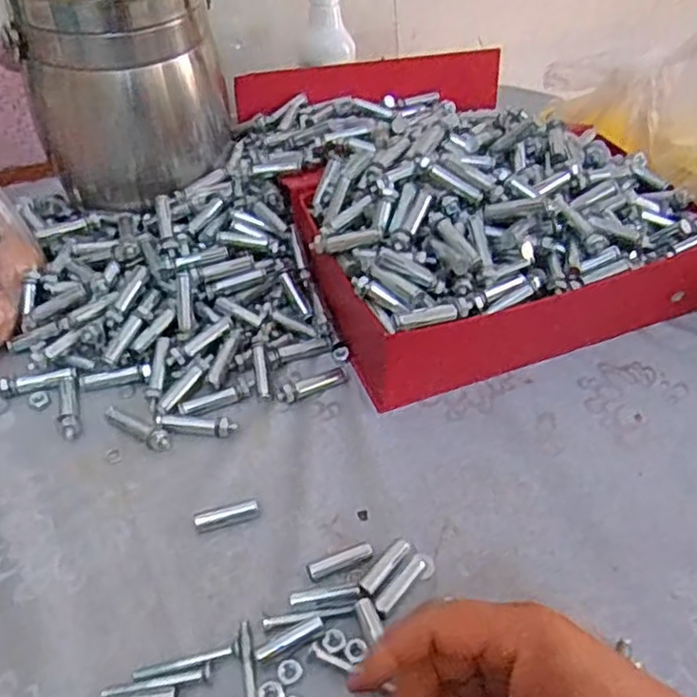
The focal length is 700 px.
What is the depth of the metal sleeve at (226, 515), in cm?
43.5
